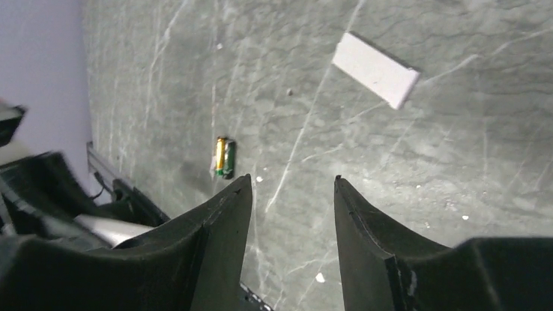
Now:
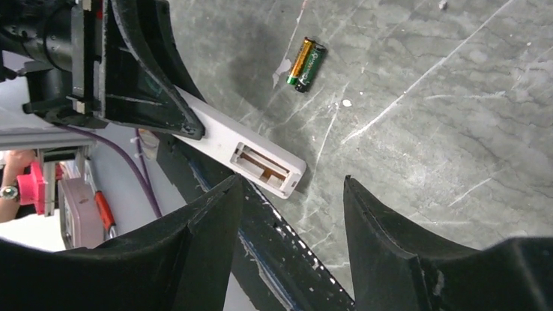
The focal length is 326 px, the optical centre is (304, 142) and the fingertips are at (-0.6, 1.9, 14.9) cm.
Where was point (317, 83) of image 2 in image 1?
[237, 169]
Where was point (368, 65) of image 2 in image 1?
[262, 146]
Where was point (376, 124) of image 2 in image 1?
[281, 189]
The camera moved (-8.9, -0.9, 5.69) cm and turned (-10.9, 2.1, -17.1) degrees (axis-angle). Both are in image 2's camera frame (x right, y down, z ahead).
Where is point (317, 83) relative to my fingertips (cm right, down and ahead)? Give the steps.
Same point in image 1: (237, 169)
Lens distortion: small
Without the rotation = (237, 169) rotated by (10.9, -2.1, 17.1) degrees = (228, 85)
Shift in x = 228 - 317 = -89 px
Pixels from centre = 228 - 304 = -76 px
Depth = (focal length * move right - pixels from centre * move ahead) / shift = (326 * (-8.9) - (-76) * 5.69) / (-89) = (-2901.4 - (-432.44)) / (-89) = -2468.96 / (-89) = 27.7 cm
Right of the camera = (x - centre x) * depth / focal length = (317 - 304) * 27.7 / 326 = 1.1 cm
Down from the camera = (y - centre y) * depth / focal length = (83 - 142) * 27.7 / 326 = -5.0 cm
Offset = (right, down, depth) - fingertips = (1.1, -5.0, 27.7) - (-0.6, 1.9, 14.9) = (1.7, -6.9, 12.8) cm
Between the fingers? no
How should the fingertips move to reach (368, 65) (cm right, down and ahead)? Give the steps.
Same point in image 1: (262, 146)
Lens distortion: small
Without the rotation = (262, 146) rotated by (10.9, -2.1, 17.1) degrees = (259, 69)
Shift in x = 259 - 368 = -109 px
Pixels from centre = 259 - 304 = -45 px
Depth = (focal length * move right - pixels from centre * move ahead) / shift = (326 * (-8.9) - (-45) * 5.69) / (-109) = (-2901.4 - (-256.05)) / (-109) = -2645.35 / (-109) = 24.3 cm
Right of the camera = (x - centre x) * depth / focal length = (368 - 304) * 24.3 / 326 = 4.8 cm
Down from the camera = (y - centre y) * depth / focal length = (65 - 142) * 24.3 / 326 = -5.7 cm
Offset = (right, down, depth) - fingertips = (4.8, -5.7, 24.3) - (-0.6, 1.9, 14.9) = (5.4, -7.6, 9.4) cm
Between the fingers? no
